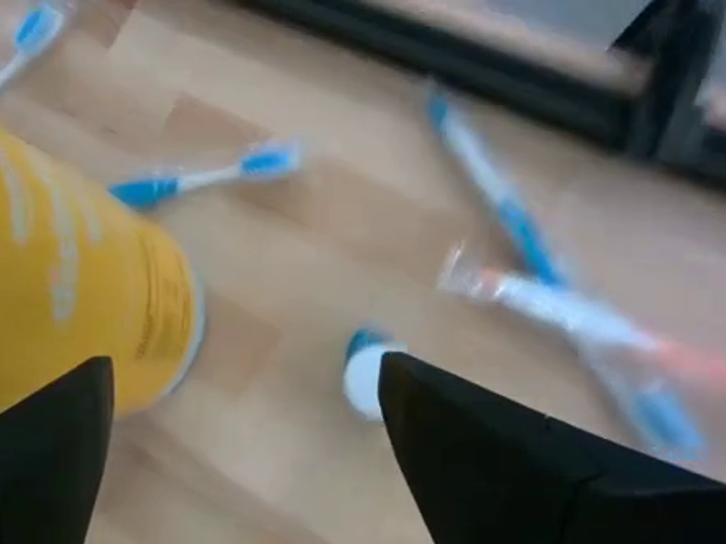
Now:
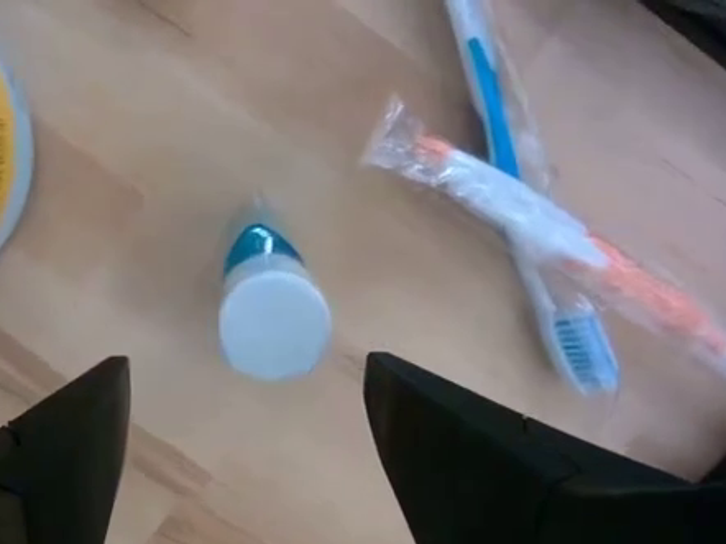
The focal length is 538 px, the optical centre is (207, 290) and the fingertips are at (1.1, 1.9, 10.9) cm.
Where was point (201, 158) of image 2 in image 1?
[320, 298]
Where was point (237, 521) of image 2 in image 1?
out of view
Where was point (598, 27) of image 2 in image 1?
[601, 179]
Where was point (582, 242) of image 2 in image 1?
[632, 333]
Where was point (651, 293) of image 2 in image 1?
[704, 365]
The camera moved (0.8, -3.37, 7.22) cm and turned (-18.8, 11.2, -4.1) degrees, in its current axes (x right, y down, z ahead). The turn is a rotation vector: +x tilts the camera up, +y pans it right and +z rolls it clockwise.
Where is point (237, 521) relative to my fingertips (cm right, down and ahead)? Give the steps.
Match in image 1: out of view, so can't triangulate
Depth by eye ≈ 21.9 cm
Right of the camera = (x − centre x) × depth / focal length = (237 − 207) × 21.9 / 538 = 1.2 cm
Down from the camera = (y − centre y) × depth / focal length = (521 − 290) × 21.9 / 538 = 9.4 cm
Offset = (right, down, depth) − fingertips = (1.2, 9.4, 21.9) − (1.1, 1.9, 10.9) = (0.1, 7.5, 11.0) cm
Would closing now pinch that exact spot? no
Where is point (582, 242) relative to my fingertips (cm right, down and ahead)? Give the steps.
Match in image 1: (632, 333)
Lens distortion: small
Corrected for the turn = (632, 333) rotated by (18.8, -11.2, 4.1) degrees = (490, 183)
Parallax in x = 490 − 582 = -92 px
Pixels from centre = 490 − 207 = 283 px
Depth = (focal length × move right − pixels from centre × move ahead) / parallax = (538 × 0.8 − 283 × 7.22) / (-92) = (430.4 − 2043.26) / (-92) = -1612.86 / (-92) = 17.5 cm
Right of the camera ≈ 12.4 cm
Down from the camera ≈ -1.6 cm
Offset = (right, down, depth) − fingertips = (12.4, -1.6, 17.5) − (1.1, 1.9, 10.9) = (11.3, -3.5, 6.6) cm
Would closing now pinch that exact spot? no
